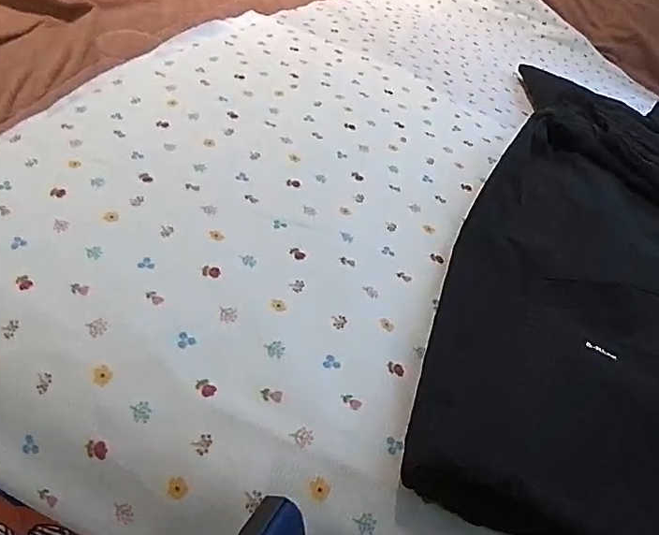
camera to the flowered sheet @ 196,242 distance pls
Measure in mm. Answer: About 238 millimetres.
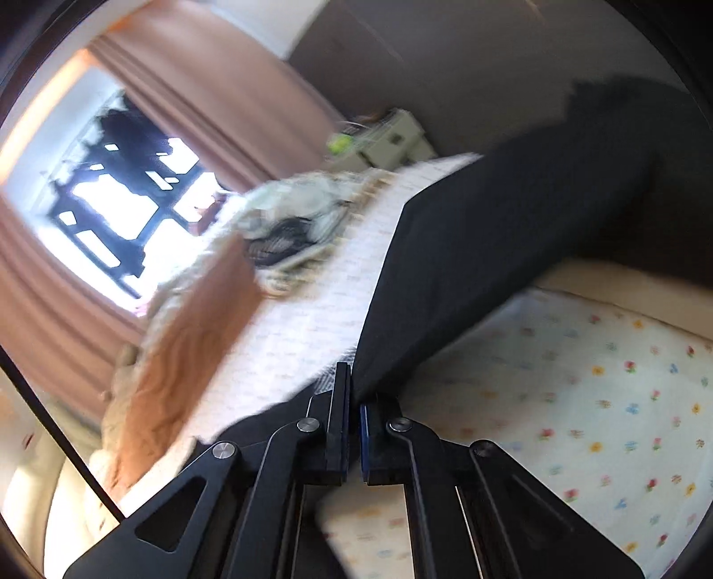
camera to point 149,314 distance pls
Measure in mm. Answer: About 883 millimetres.
